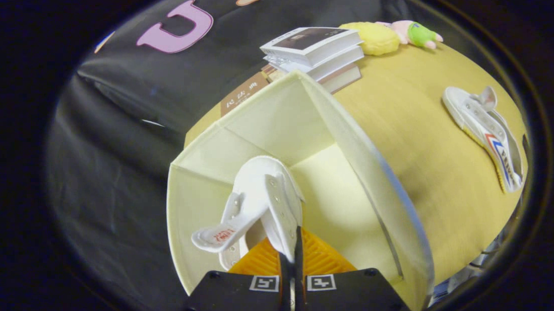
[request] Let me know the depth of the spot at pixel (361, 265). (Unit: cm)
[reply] 15.3 centimeters from the camera.
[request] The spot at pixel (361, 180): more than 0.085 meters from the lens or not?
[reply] yes
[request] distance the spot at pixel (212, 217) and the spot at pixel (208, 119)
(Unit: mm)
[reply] Roughly 524 millimeters in a straight line.
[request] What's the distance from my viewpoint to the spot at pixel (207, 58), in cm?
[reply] It's 55.7 centimeters away.
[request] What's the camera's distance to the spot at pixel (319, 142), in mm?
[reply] 228 millimeters from the camera.
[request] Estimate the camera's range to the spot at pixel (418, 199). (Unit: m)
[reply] The depth is 0.155 meters.
